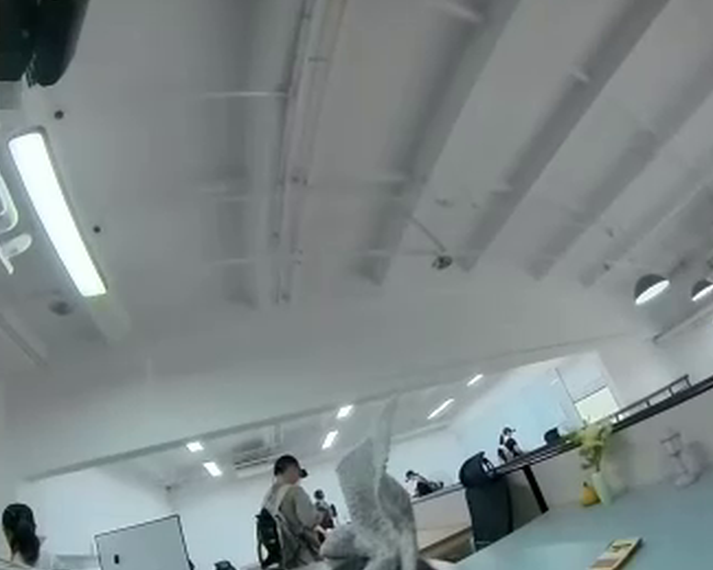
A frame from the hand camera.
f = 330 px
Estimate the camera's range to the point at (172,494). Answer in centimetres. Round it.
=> 458 cm
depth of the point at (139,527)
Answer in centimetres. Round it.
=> 277 cm
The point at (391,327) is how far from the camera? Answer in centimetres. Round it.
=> 367 cm
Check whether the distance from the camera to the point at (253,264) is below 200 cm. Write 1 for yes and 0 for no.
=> 0
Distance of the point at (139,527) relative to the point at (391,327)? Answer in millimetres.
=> 3741 mm
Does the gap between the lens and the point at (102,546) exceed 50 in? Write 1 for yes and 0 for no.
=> 1
